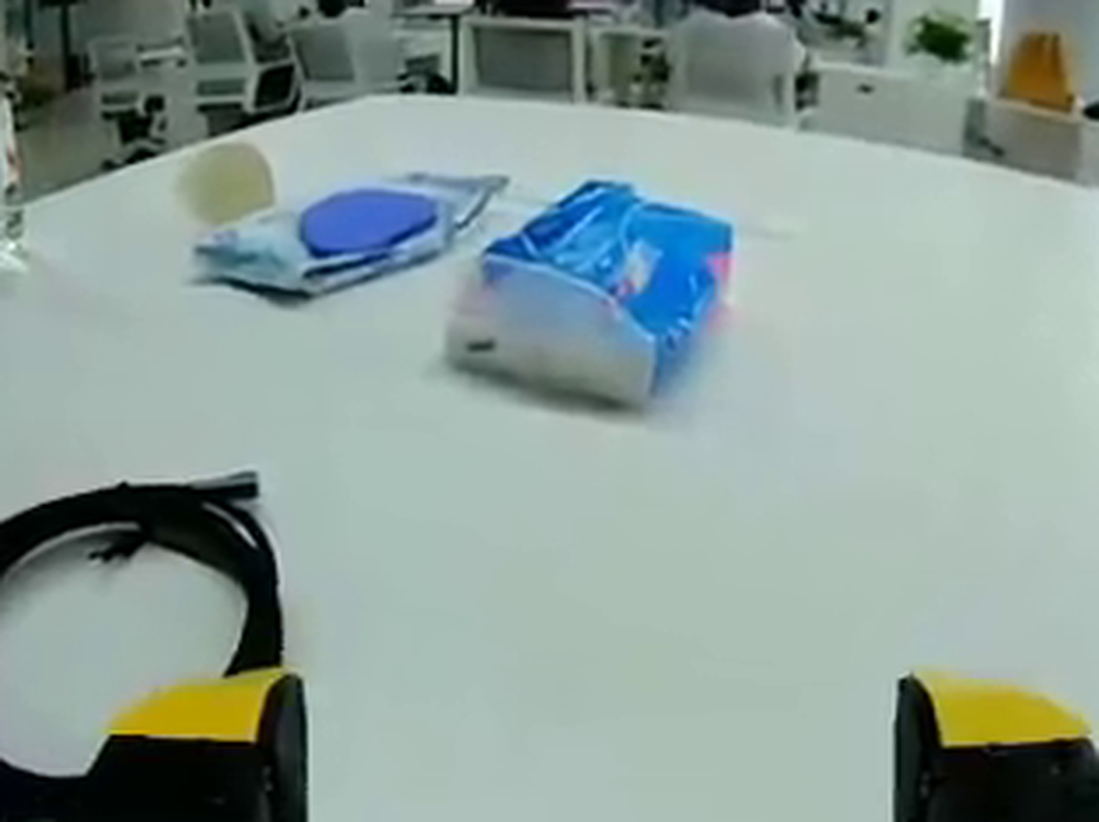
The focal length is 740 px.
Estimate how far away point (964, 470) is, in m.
0.275
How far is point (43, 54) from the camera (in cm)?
435.5
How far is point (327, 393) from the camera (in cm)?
32.0
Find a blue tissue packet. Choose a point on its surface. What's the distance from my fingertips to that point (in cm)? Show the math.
Where the fingertips would meet: pixel (628, 652), depth ≈ 12.8 cm
Blue tissue packet: pixel (593, 306), depth ≈ 30.7 cm
Ahead = object depth − fingertip depth = 30.7 − 12.8 = 17.9 cm
Right of the fingertips ≈ -0.1 cm
Down from the fingertips ≈ -7.4 cm
Distance = √(ahead² + right² + down²) = √(17.9² + (-0.1)² + (-7.4)²) = 19.4 cm
